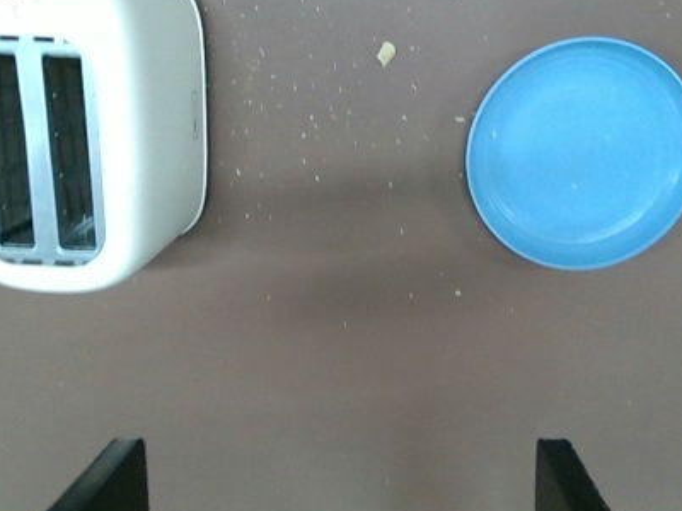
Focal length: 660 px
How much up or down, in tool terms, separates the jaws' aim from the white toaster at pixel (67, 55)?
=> up 133 mm
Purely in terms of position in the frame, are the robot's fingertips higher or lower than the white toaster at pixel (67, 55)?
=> lower
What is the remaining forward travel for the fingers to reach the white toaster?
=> 258 mm
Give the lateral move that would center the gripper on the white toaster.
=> left 189 mm
